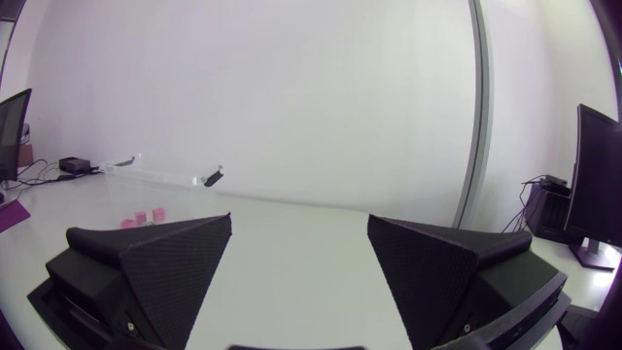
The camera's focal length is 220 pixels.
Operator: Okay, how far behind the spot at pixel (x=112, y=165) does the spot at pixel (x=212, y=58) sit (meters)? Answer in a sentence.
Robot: It's 0.359 m farther away.
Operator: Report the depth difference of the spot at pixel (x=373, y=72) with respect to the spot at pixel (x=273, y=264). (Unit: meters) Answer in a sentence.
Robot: The spot at pixel (x=373, y=72) sits 0.303 m further back.
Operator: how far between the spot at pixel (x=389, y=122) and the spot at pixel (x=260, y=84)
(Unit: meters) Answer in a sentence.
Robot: They're about 0.484 m apart.
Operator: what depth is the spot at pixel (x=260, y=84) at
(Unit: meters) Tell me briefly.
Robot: Roughly 0.743 m.
